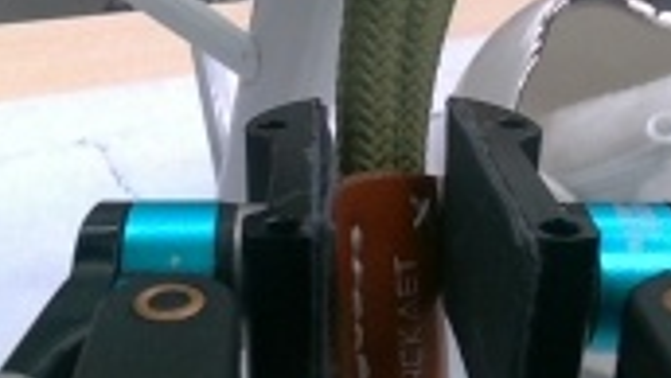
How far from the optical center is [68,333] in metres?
0.077

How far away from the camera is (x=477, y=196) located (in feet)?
0.307

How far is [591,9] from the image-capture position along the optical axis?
0.260m

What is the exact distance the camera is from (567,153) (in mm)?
223

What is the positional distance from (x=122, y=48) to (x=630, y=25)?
0.218 m

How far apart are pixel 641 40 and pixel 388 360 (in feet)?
0.635

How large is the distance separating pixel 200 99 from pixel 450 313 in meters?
0.267

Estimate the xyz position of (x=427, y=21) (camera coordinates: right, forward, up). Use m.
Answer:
(0.013, 0.120, 0.024)

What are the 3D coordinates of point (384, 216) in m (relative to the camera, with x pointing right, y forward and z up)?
(0.006, 0.101, -0.003)

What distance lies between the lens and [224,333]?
2.69 inches

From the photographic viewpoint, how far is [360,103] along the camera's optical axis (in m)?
0.112

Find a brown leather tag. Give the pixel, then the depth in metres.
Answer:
[384, 352], 0.099 metres

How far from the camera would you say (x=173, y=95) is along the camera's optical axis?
354 millimetres

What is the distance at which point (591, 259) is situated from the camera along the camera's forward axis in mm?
79
